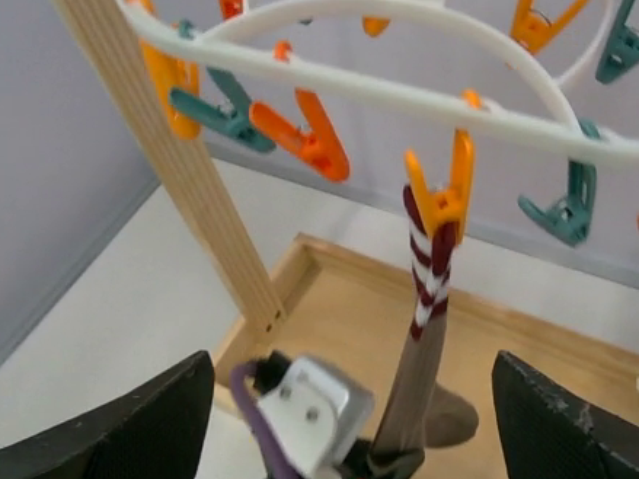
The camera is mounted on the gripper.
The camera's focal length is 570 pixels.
> Tell me the gap between the fingertips and the orange clip at (x=441, y=195). (in centimeters) Round it. Digits only.
13
> Fingertips: closer than 30 cm to the sock at (x=412, y=367)?
yes
